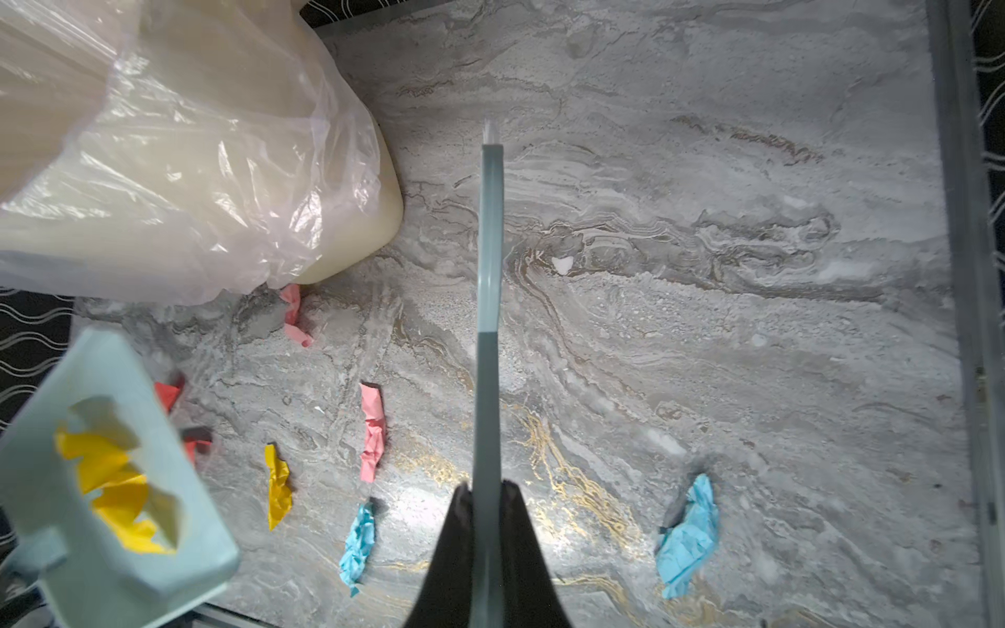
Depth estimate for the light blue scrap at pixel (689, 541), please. 288 mm.
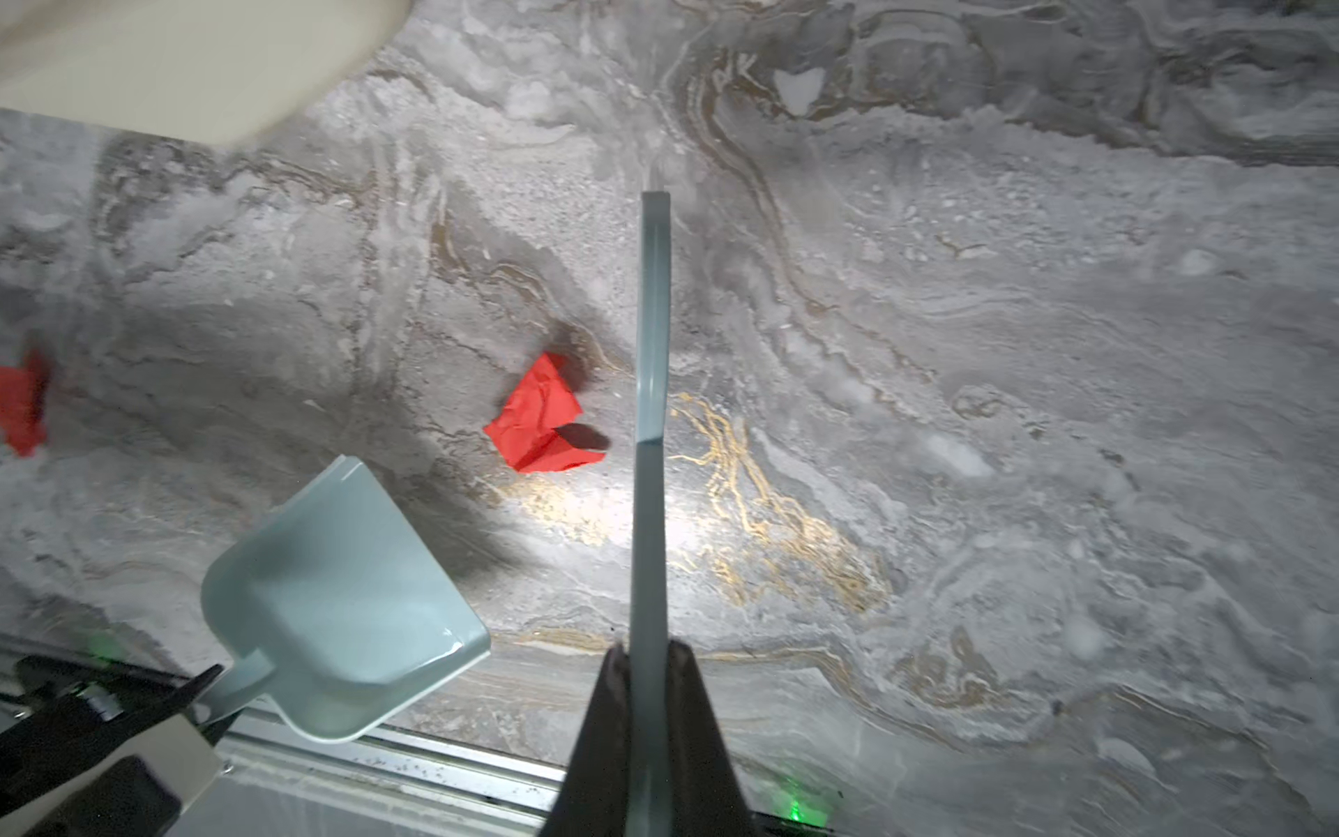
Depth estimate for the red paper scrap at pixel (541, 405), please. 266 mm.
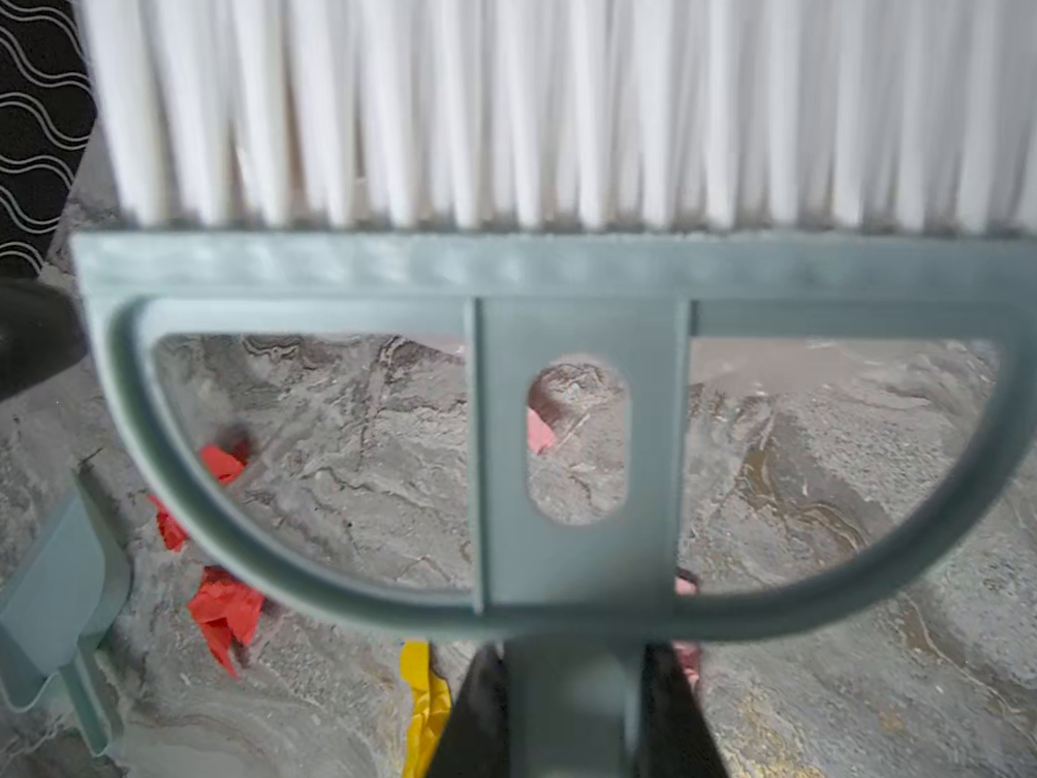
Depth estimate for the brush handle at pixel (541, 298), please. 76 mm.
